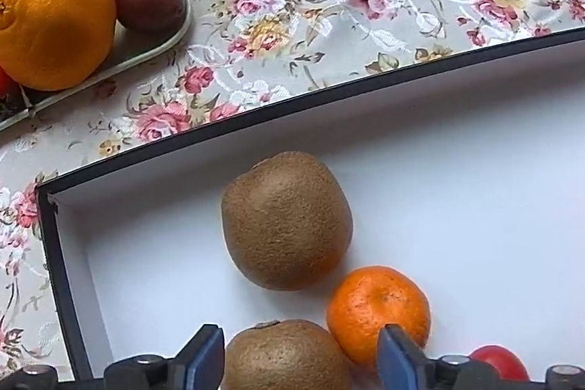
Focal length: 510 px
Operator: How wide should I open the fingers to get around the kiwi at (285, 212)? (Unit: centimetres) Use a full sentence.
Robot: Side to side, the width of the kiwi at (285, 212) is about 5.1 cm.
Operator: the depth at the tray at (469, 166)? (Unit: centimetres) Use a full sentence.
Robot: The camera sees the tray at (469, 166) at a depth of 24.2 cm.
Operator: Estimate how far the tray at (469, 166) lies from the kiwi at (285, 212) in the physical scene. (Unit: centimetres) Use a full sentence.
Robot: In the real scene, the kiwi at (285, 212) and the tray at (469, 166) are separated by 10.5 cm, point to point.
